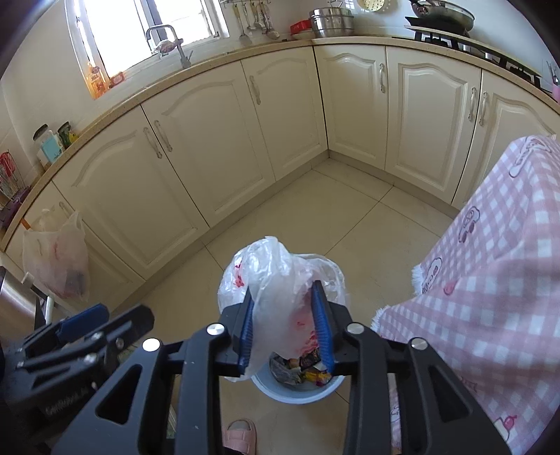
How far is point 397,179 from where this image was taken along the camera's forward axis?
1024 millimetres

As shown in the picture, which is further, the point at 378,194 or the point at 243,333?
the point at 378,194

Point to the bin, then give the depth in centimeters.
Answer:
(301, 390), 52.0 centimeters

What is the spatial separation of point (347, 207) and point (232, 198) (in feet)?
1.869

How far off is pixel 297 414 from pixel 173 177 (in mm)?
988

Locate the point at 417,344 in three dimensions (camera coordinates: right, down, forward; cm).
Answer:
(4.9, 4.1, 6.0)

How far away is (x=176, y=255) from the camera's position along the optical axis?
966 mm

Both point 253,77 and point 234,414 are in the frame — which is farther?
point 253,77

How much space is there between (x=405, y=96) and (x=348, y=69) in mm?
307

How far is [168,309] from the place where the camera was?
87.2 cm

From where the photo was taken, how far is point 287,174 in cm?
119.1

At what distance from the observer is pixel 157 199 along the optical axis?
2.517 ft

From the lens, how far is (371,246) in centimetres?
87.9

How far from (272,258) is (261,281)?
0.016 m

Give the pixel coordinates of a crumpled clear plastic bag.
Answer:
(276, 280)

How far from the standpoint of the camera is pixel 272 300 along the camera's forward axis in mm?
109

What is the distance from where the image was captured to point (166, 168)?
0.731m

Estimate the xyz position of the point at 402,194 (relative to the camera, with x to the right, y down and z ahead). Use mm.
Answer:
(649, -211, 1021)

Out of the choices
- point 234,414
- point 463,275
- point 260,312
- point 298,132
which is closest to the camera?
point 260,312
